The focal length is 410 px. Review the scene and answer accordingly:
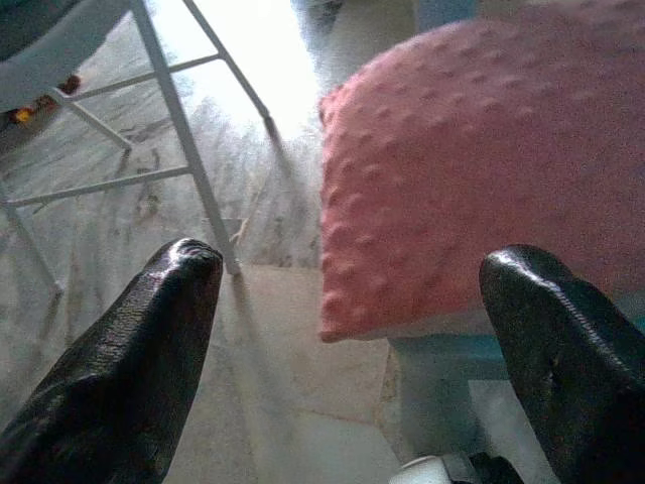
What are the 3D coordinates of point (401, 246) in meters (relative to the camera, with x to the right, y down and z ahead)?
(0.037, 0.002, 0.204)

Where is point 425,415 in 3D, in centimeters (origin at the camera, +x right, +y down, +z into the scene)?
(9.9, 17.3, 41.3)

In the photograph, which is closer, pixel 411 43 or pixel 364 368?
pixel 411 43

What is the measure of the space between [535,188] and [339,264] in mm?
101

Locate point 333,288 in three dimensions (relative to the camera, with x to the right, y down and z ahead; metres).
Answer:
(0.003, 0.023, 0.209)

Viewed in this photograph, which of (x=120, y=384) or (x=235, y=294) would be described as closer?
(x=120, y=384)

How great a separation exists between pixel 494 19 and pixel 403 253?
0.566 feet

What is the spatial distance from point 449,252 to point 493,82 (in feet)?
0.331

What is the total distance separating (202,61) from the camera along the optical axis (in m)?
0.783

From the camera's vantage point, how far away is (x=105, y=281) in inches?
31.38

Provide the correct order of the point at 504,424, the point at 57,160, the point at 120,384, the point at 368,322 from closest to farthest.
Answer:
1. the point at 120,384
2. the point at 368,322
3. the point at 504,424
4. the point at 57,160

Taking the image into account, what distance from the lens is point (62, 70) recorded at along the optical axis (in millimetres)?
439

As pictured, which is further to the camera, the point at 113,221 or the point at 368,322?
the point at 113,221

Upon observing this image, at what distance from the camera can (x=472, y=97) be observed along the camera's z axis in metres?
0.222

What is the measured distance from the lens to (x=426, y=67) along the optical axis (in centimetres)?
24.9

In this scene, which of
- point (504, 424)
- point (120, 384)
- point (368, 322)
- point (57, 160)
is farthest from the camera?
point (57, 160)

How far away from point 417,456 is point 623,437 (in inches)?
18.49

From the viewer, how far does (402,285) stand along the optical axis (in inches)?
7.85

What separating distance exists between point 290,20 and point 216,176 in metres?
0.543

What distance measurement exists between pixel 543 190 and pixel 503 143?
0.031 m

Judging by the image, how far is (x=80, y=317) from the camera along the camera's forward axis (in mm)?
770

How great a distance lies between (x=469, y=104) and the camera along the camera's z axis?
220mm

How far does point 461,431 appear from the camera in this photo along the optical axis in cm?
44.4
